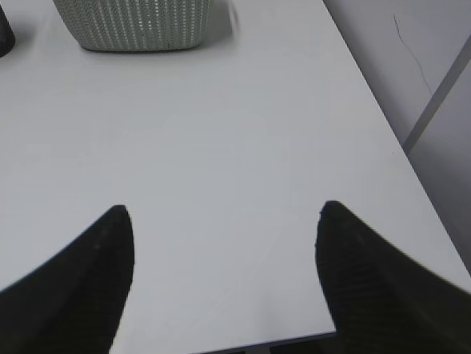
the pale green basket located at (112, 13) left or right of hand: Left.
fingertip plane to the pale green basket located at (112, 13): 382mm.
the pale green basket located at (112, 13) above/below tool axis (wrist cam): Up: 32mm.
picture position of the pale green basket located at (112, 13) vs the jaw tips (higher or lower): Higher.
